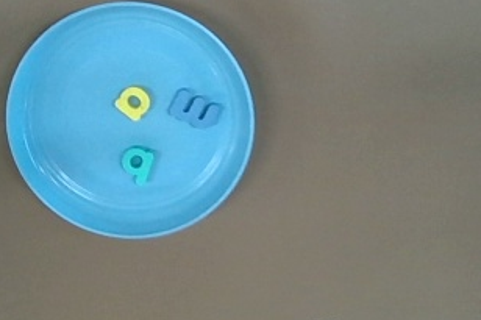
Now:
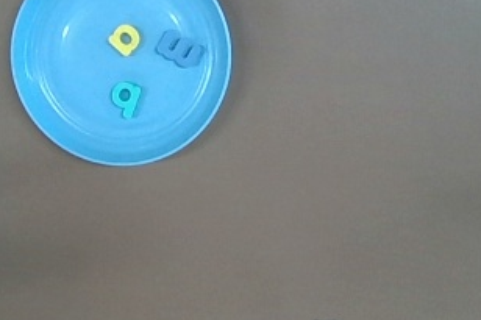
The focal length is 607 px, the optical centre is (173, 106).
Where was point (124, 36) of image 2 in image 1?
[132, 99]
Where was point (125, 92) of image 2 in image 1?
[137, 159]
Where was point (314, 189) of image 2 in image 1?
[343, 245]
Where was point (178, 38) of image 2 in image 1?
[193, 97]
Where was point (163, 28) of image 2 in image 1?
[175, 87]
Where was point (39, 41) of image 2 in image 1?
[37, 109]
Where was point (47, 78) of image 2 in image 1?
[49, 148]
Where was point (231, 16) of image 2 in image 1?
[252, 70]
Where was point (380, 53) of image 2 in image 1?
[417, 103]
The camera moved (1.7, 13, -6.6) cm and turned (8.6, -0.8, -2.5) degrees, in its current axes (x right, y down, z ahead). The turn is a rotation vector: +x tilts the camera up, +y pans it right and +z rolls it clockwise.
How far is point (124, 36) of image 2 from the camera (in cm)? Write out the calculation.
In image 1: (132, 99)
Lens distortion: small
Without the rotation = (132, 99) rotated by (-8.6, 0.8, 2.5) degrees = (139, 189)
Disparity in y = 189 − 36 = 153 px
Pixels from centre = 189 − 106 = 83 px
Depth = (focal length × move down − pixels from centre × move ahead) ÷ disparity = (607 × 13 − 83 × (-6.6)) ÷ 153 = (7891 − (-547.8)) ÷ 153 = 8438.8 ÷ 153 = 55.2 cm
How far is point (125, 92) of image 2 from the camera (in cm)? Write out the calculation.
In image 1: (137, 159)
Lens distortion: small
Without the rotation = (137, 159) rotated by (-8.6, 0.8, 2.5) degrees = (140, 251)
Disparity in y = 251 − 92 = 159 px
Pixels from centre = 251 − 106 = 145 px
Depth = (focal length × move down − pixels from centre × move ahead) ÷ disparity = (607 × 13 − 145 × (-6.6)) ÷ 159 = (7891 − (-957)) ÷ 159 = 8848 ÷ 159 = 55.6 cm
